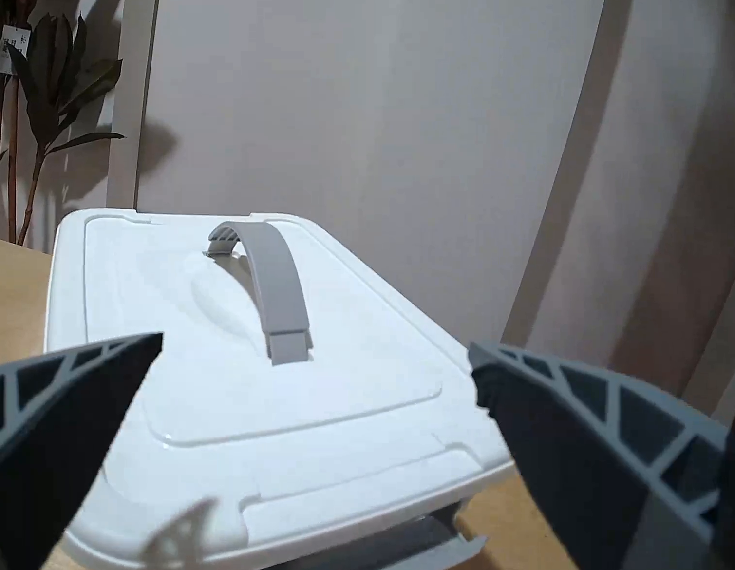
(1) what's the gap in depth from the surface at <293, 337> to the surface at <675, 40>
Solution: 1.063 m
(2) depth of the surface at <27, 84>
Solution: 1.055 m
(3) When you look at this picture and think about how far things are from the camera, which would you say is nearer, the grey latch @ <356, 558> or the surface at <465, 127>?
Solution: The grey latch @ <356, 558>
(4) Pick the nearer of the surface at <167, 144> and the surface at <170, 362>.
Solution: The surface at <170, 362>
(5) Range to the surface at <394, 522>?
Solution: 0.176 m
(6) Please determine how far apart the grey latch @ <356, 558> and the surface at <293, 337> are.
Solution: 0.102 m
